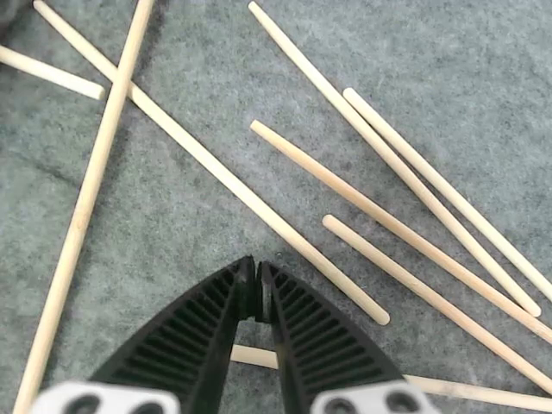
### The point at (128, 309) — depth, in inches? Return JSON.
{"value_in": 5.7}

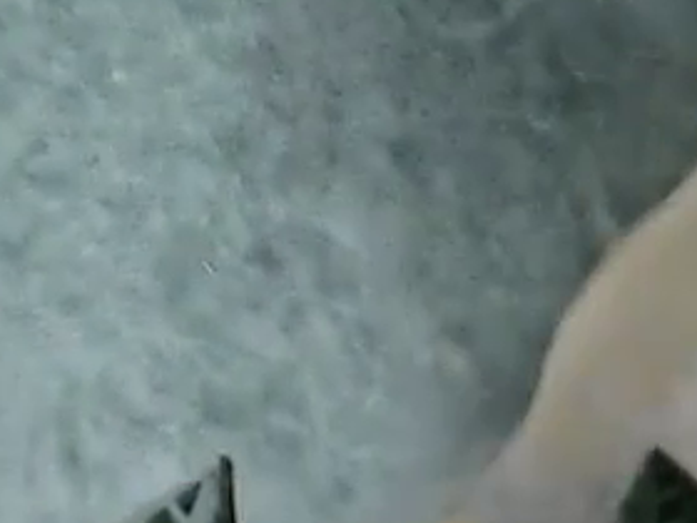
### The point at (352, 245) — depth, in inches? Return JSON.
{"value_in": 7.3}

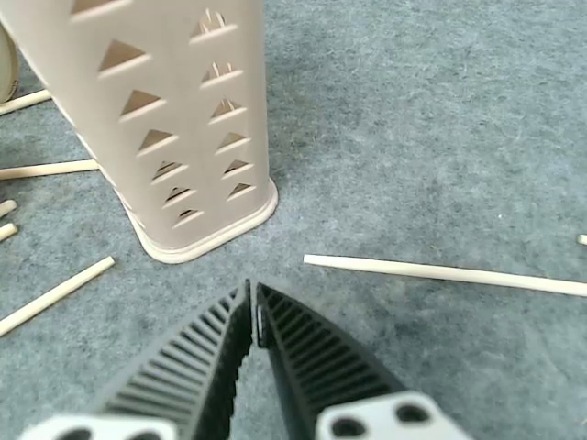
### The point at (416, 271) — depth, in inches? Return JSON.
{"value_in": 7.1}

